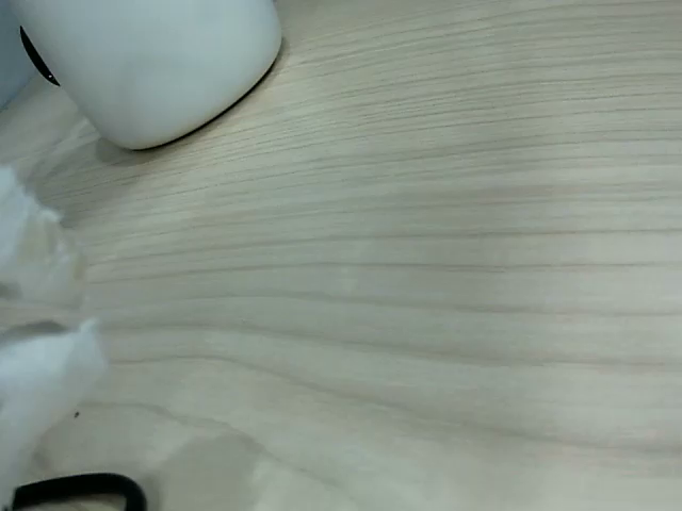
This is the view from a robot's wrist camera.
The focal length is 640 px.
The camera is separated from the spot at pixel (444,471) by 6 cm.
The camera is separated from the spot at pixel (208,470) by 7 cm.
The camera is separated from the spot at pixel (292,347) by 8 cm.
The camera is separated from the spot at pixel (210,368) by 8 cm.
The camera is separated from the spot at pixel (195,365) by 9 cm.
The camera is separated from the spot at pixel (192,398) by 8 cm.
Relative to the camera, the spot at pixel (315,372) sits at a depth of 8 cm.
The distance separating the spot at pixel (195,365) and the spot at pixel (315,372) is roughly 2 cm.
